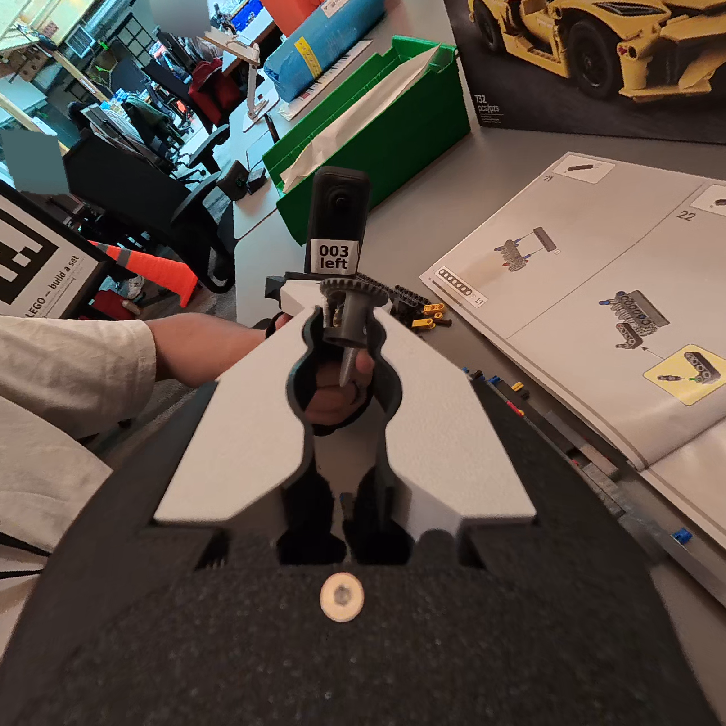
Q1. Distance between pixel (538, 322) and pixel (638, 205) please
Options: 5.0 inches | 8.2 inches
A1. 5.0 inches

Q2. Depth ordering question: pixel (694, 562) in front of pixel (142, 417) relative to the camera?
Options: No | Yes
A2. Yes

Q3. Distance from camera: which is greater, pixel (59, 293) or pixel (638, 205)?
Options: pixel (638, 205) | pixel (59, 293)
A3. pixel (59, 293)

Q4. ok so pixel (558, 528) and pixel (545, 271), which one is further away from the camera in this shot
Options: pixel (558, 528) | pixel (545, 271)
A4. pixel (545, 271)

Q5. Pixel (538, 322) closer than 6.2 inches to the lens?
Options: No | Yes
A5. No

Q6. Find the distance between pixel (558, 528) and pixel (142, 417).
Options: 180.0 inches | 95.7 inches
A6. 95.7 inches

Q7. Measure the straight-line distance from pixel (694, 562) to pixel (59, 293).
Options: 57.2 inches | 93.5 inches | 35.0 inches | 21.4 inches
A7. 35.0 inches

